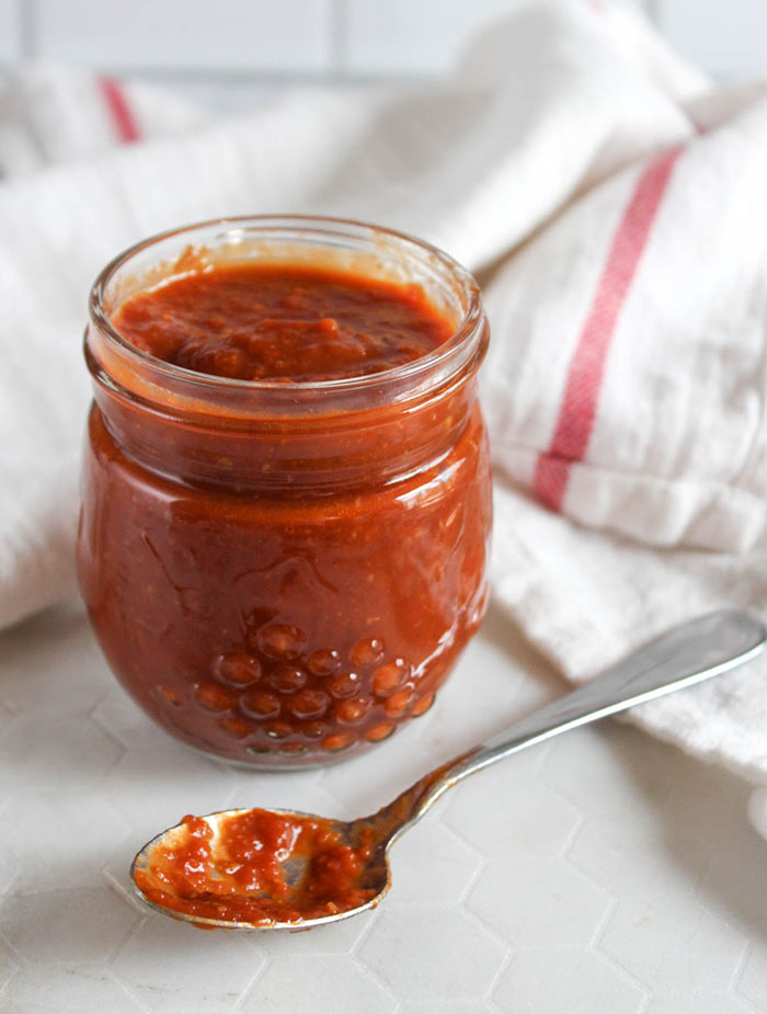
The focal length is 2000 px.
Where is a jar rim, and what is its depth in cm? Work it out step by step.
Pixel: (302, 388)
Opposite edges: (89, 309), (483, 319)
Span in pixels = sqrt((483 - 89)^2 + (319 - 309)^2) = 394 px
Real span ≈ 6.6 cm
Depth = focal length * real span / span in pixels = 2000 * 6.6 / 394 = 33.5 cm
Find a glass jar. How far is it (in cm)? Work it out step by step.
Pixel: (284, 514)
Opposite edges: (275, 764), (293, 220)
Span in pixels = sqrt((293 - 275)^2 + (764 - 220)^2) = 544 px
Real span ≈ 9.1 cm
Depth = focal length * real span / span in pixels = 2000 * 9.1 / 544 = 33.5 cm
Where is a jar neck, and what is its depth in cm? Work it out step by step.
Pixel: (288, 442)
Opposite edges: (117, 445), (459, 435)
Span in pixels = sqrt((459 - 117)^2 + (445 - 435)^2) = 342 px
Real span ≈ 5.6 cm
Depth = focal length * real span / span in pixels = 2000 * 5.6 / 342 = 32.7 cm
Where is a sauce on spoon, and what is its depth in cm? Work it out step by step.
Pixel: (256, 868)
Opposite edges: (136, 868), (364, 868)
Span in pixels = 364 - 136 = 228 px
Real span ≈ 3.8 cm
Depth = focal length * real span / span in pixels = 2000 * 3.8 / 228 = 33.3 cm
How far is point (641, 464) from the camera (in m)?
0.424
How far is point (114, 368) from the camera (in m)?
0.334
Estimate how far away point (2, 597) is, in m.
0.380
